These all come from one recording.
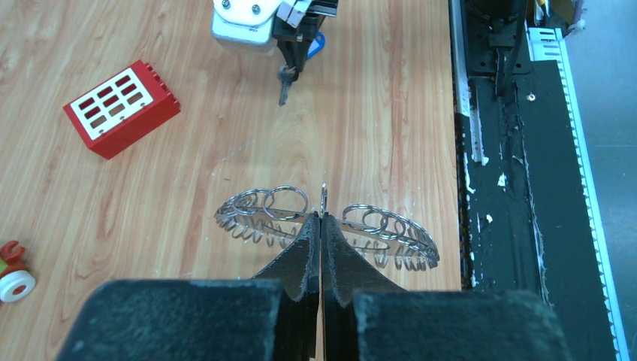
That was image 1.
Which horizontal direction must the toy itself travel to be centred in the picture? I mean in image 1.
right
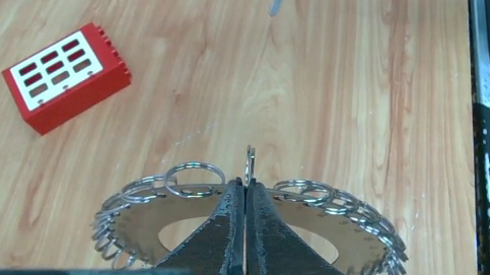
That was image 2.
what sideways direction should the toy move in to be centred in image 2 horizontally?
right
